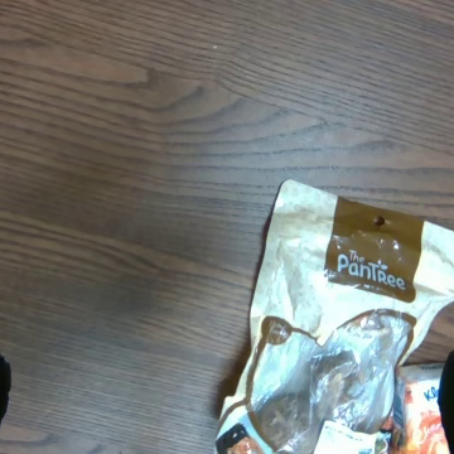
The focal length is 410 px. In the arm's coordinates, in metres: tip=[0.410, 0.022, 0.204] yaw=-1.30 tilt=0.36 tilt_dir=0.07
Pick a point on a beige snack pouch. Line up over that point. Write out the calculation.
Beige snack pouch: pixel (363, 270)
Going straight down, the gripper lands at: (195, 244)
Error right in the picture: about 0.118 m
Error up in the picture: about -0.015 m
Picture right, in the arm's axes = (cos(yaw), sin(yaw)) = (cos(-1.30), sin(-1.30)) = (0.267, -0.964)
Picture up, in the arm's axes = (-sin(yaw), cos(yaw)) = (0.964, 0.267)
Move = error right * picture right + error up * picture up = 0.118 * (0.267, -0.964) + (-0.015) * (0.964, 0.267) = (0.017, -0.118) m
Target = tip + move = (0.410, 0.022) + (0.017, -0.118) = (0.427, -0.096) m
Distance to move = sqrt(0.017^2 + (-0.118)^2) = 0.119 m
Already lined up (within 0.02 m)? 0.119 >= 0.02, so no
